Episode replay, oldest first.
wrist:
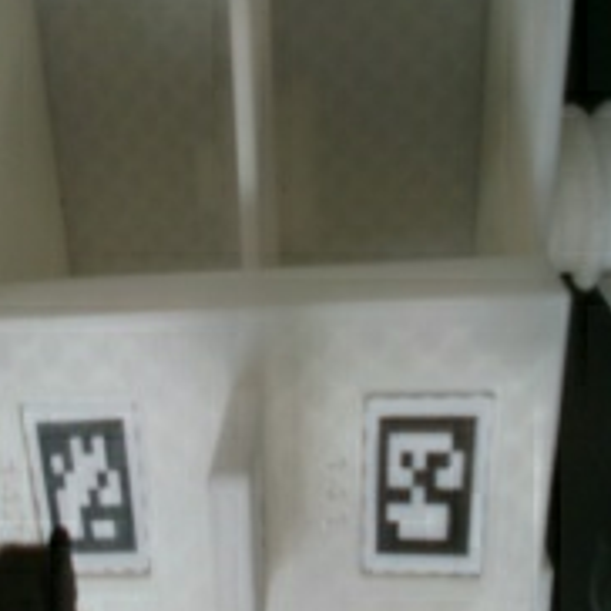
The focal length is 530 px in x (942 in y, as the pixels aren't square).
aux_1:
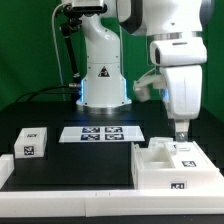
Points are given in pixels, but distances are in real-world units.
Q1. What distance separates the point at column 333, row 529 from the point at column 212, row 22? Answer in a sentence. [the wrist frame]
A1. Going straight from the point at column 333, row 529 to the point at column 212, row 22 covers 3 inches.

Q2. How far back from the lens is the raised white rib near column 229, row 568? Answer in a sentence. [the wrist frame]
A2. The range from the camera to the raised white rib near column 229, row 568 is 4 inches.

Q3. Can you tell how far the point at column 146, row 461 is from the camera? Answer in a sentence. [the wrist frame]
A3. The range from the camera to the point at column 146, row 461 is 5 inches.

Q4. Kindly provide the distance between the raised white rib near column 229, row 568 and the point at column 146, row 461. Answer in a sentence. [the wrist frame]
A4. Measured point to point, the raised white rib near column 229, row 568 and the point at column 146, row 461 are 1 inch apart.

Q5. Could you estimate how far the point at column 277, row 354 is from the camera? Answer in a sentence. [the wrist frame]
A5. The point at column 277, row 354 lies at roughly 4 inches from the camera.

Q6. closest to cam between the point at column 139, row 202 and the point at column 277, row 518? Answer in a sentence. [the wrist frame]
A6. Of the point at column 139, row 202 and the point at column 277, row 518, the lower depth value goes to the point at column 277, row 518.

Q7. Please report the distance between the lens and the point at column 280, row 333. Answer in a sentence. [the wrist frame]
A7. The depth of the point at column 280, row 333 is 4 inches.

